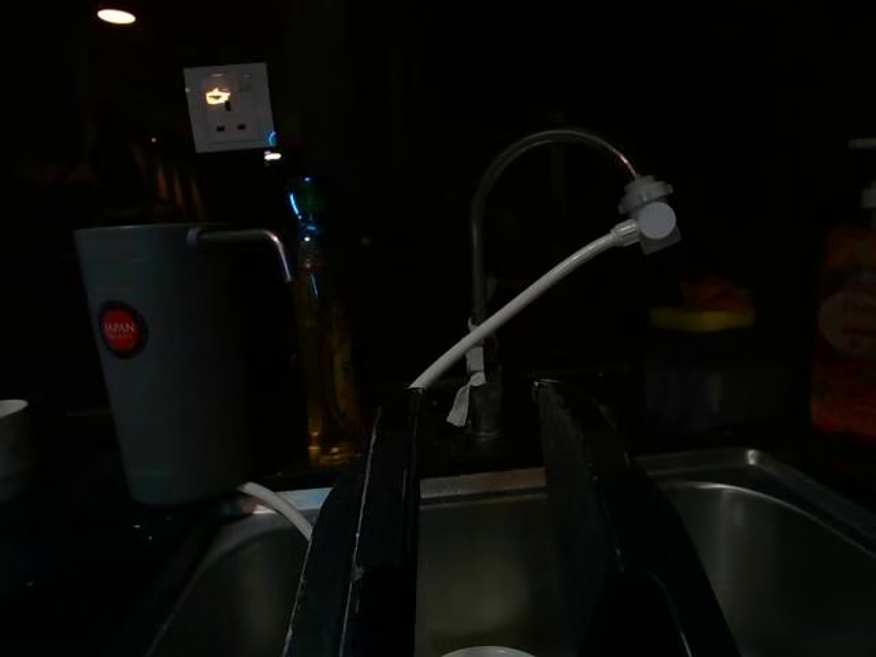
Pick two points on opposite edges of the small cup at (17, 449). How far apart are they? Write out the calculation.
Real size: about 8.9 cm
Edge pixels: (17, 400), (17, 494)
Size in the image = 494 - 400 = 94 px
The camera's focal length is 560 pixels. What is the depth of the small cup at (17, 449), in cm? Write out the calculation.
Depth = focal length * real size / size in the image = 560 * 8.9 / 94 = 53.0 cm
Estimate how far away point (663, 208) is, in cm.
41.2
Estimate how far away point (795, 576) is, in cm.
40.9
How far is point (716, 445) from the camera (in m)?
0.523
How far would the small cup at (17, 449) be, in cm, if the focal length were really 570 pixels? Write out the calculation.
Depth = focal length * real size / size in the image = 570 * 8.9 / 94 = 54.0 cm
